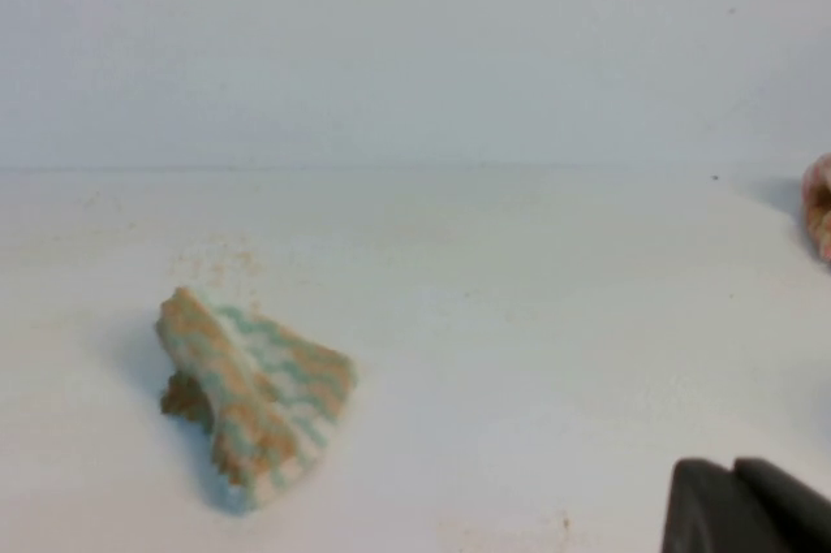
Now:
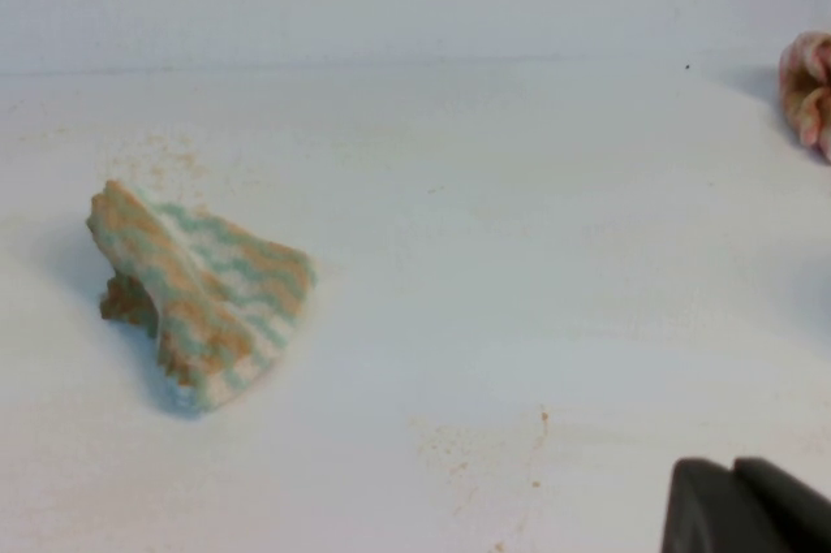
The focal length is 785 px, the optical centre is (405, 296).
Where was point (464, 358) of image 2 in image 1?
[492, 463]
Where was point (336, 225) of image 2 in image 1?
[377, 327]
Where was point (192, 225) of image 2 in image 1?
[248, 328]
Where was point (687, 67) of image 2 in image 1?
[714, 177]
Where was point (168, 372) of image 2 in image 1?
[220, 471]
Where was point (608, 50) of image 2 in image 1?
[639, 159]
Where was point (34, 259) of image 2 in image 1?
[103, 352]
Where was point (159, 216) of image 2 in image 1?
[219, 319]
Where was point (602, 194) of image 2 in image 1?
[628, 304]
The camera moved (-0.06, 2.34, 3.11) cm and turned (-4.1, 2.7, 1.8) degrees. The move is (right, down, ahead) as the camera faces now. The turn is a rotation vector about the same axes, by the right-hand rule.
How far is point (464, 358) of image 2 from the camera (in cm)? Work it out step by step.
Same point in image 1: (492, 463)
Lens distortion: small
Corrected for the turn = (492, 463) rotated by (4.1, -2.7, -1.8) degrees = (458, 402)
Disparity in y = 402 − 358 = 44 px
Pixels from centre = 402 − 296 = 106 px
Depth = (focal length × move down − pixels from centre × move ahead) ÷ disparity = (785 × 2.34 − 106 × 3.11) ÷ 44 = (1836.9 − 329.66) ÷ 44 = 1507.24 ÷ 44 = 34.3 cm
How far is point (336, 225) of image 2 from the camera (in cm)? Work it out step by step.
Same point in image 1: (377, 327)
Lens distortion: small
Corrected for the turn = (377, 327) rotated by (4.1, -2.7, -1.8) degrees = (340, 272)
Disparity in y = 272 − 225 = 47 px
Pixels from centre = 272 − 296 = -24 px
Depth = (focal length × move down − pixels from centre × move ahead) ÷ disparity = (785 × 2.34 − (-24) × 3.11) ÷ 47 = (1836.9 − (-74.64)) ÷ 47 = 1911.54 ÷ 47 = 40.7 cm
